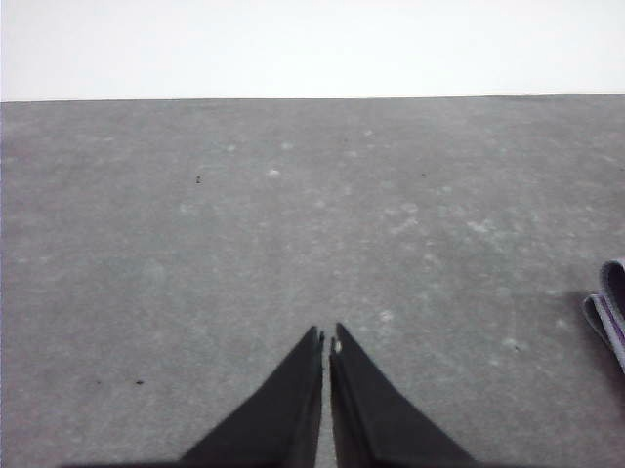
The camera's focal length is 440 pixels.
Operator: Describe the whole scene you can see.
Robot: A mostly empty, mottled gray surface fills the view, with a plain white area beyond its far edge. A bit of folded, dark grayish fabric-like material pokes in at the right side. The dark tips of my gripper point in from the bottom.
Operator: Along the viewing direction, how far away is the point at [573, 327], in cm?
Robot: Around 29.1 cm.
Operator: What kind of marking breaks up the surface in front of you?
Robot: Pale blotches and small dark specks
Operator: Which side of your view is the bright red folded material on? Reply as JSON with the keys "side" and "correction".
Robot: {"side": "right", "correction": "The folded material is dark grayish, not bright red."}
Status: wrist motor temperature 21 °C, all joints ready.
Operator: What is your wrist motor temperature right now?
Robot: 21 °C
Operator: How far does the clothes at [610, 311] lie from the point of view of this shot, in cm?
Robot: Around 27.4 cm.
